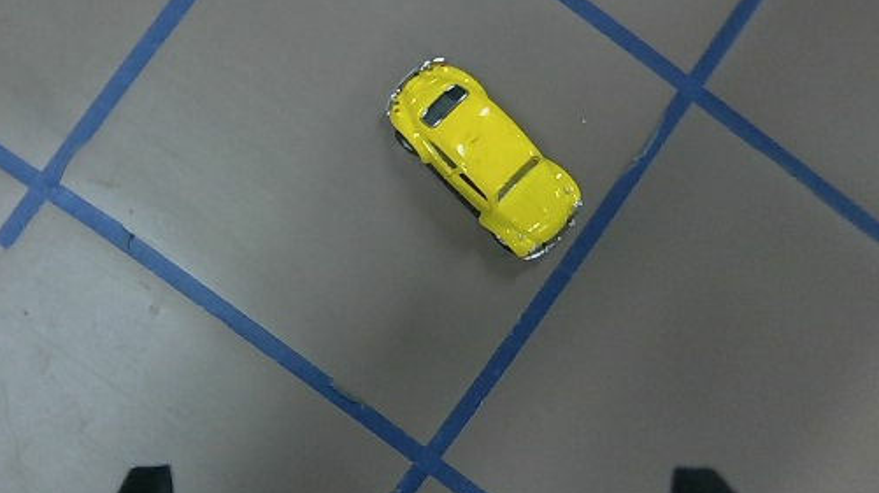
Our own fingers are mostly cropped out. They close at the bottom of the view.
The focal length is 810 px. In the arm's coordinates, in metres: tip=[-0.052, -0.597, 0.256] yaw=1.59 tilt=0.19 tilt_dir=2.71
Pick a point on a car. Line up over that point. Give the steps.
Car: pixel (446, 121)
Where the gripper would land: (339, 335)
Gap right in the picture ≈ 0.052 m
Gap up in the picture ≈ 0.106 m
Picture right, in the arm's axes = (cos(yaw), sin(yaw)) = (cos(1.59), sin(1.59)) = (-0.019, 1.000)
Picture up, in the arm's axes = (-sin(yaw), cos(yaw)) = (-1.000, -0.019)
Move = gap right × picture right + gap up × picture up = 0.052 × (-0.019, 1.000) + 0.106 × (-1.000, -0.019) = (-0.107, 0.050) m
Goal = tip + move = (-0.052, -0.597) + (-0.107, 0.050) = (-0.159, -0.547) m
Distance to move = √((-0.107)² + 0.050²) = 0.118 m
Lined up to begin with (within 0.02 m)? 0.118 ≥ 0.02, so no
